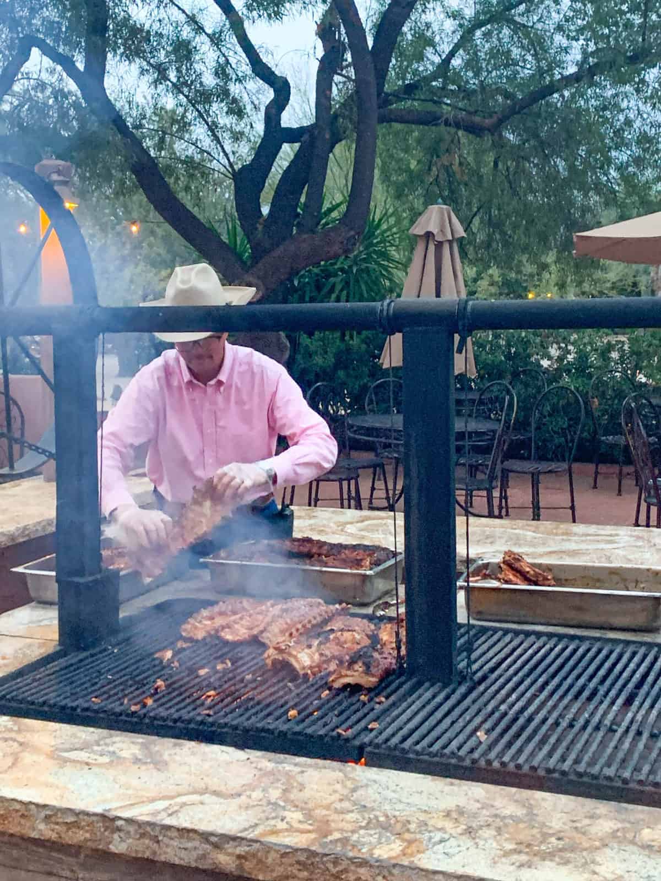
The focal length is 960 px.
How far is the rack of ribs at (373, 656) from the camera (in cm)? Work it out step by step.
Edge pixels: (402, 616), (332, 688)
True size ≈ 22.1 cm
Size in pixels = √((402 − 332)² + (688 − 616)²) = 100 px
Depth = focal length × true size / size in pixels = 960 × 22.1 / 100 = 212.2 cm
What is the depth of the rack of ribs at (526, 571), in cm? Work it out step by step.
Edge pixels: (497, 576), (555, 582)
True size ≈ 15.6 cm
Size in pixels = √((555 − 497)² + (582 − 576)²) = 58 px
Depth = focal length × true size / size in pixels = 960 × 15.6 / 58 = 258.2 cm
